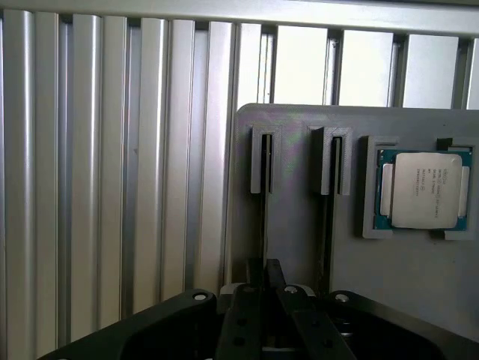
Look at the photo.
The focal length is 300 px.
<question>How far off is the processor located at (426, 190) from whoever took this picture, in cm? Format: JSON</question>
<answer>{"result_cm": 15.9}</answer>
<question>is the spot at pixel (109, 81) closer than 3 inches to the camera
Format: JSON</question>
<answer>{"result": false}</answer>
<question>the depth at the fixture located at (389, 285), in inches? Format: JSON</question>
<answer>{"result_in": 7.0}</answer>
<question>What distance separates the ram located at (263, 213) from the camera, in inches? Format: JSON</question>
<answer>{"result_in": 6.6}</answer>
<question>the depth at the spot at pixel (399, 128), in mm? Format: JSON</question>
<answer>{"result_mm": 170}</answer>
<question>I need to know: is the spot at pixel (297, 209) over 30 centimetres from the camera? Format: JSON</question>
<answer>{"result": false}</answer>
